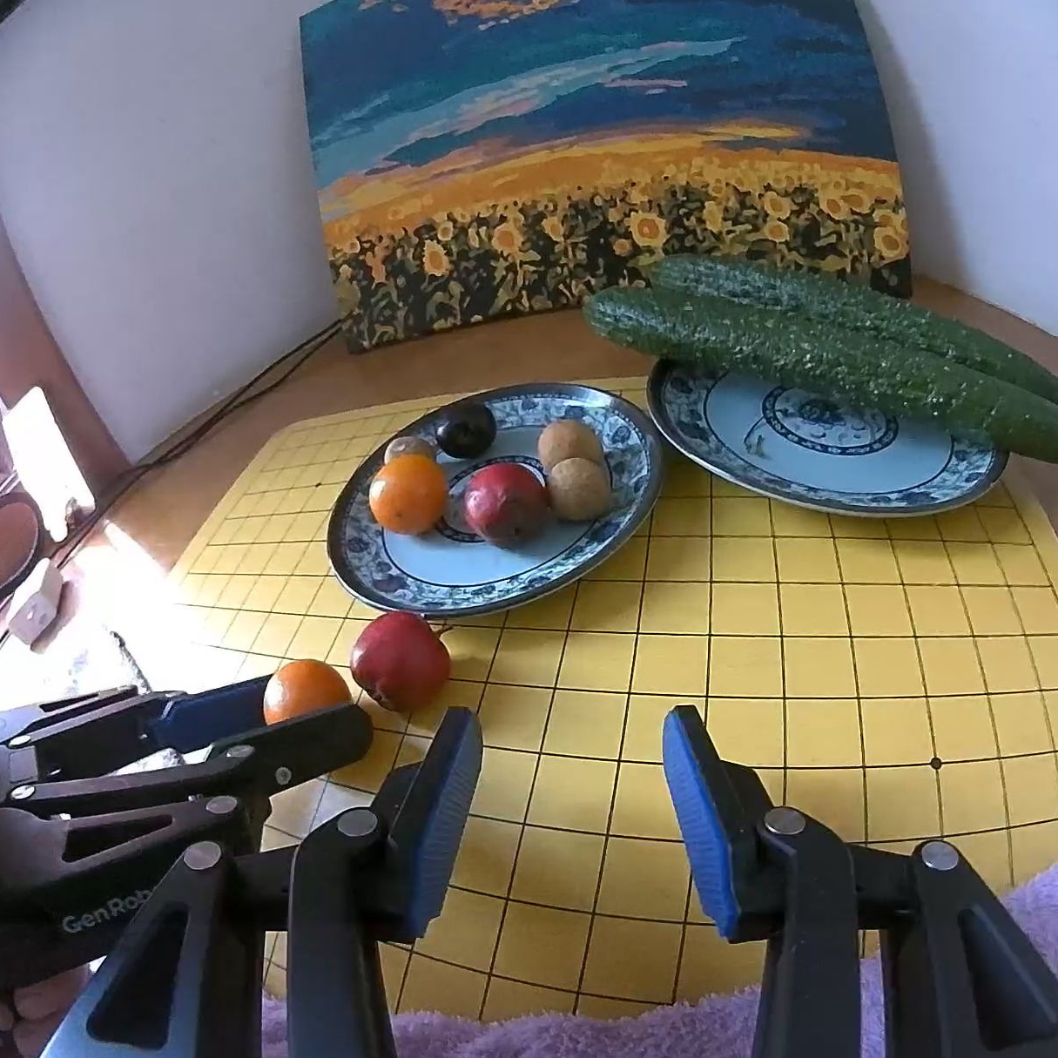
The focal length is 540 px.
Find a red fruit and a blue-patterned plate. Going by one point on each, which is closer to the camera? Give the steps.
Red fruit: pixel (401, 663), depth ≈ 15.4 cm
Blue-patterned plate: pixel (445, 573), depth ≈ 20.4 cm
Compare the depths: 15.4 < 20.4
Closer to the camera: red fruit
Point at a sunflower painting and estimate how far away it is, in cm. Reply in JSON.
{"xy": [508, 156], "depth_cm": 32.2}
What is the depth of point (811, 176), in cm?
29.7
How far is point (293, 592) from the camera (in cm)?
22.3
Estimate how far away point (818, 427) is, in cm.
22.2
